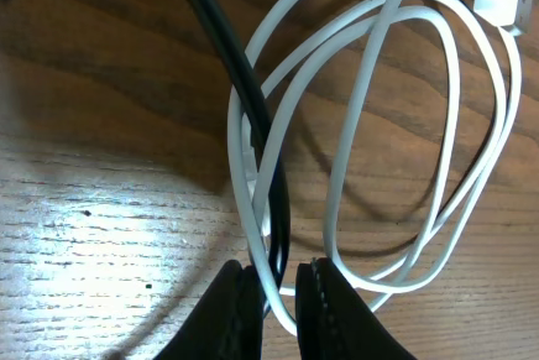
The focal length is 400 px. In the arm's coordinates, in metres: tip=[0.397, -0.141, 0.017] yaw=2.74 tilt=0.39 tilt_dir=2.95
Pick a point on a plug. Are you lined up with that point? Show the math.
Plug: at (503, 3)
Going straight down, the gripper lands at: (267, 273)
Error right in the image ~ 0.075 m
Error up in the image ~ 0.061 m
Image right, in the arm's axes = (cos(yaw), sin(yaw)) = (cos(2.74), sin(2.74)) = (-0.920, 0.391)
Image up, in the arm's axes = (-sin(yaw), cos(yaw)) = (-0.391, -0.920)
Move = error right * image right + error up * image up = 0.075 * (-0.920, 0.391) + 0.061 * (-0.391, -0.920) = (-0.093, -0.027) m
Target = tip + move = (0.397, -0.141) + (-0.093, -0.027) = (0.304, -0.168) m
Length of the move = sqrt((-0.093)**2 + (-0.027)**2) = 0.097 m
Lined up (within 0.02 m)? 0.097 >= 0.02, so no
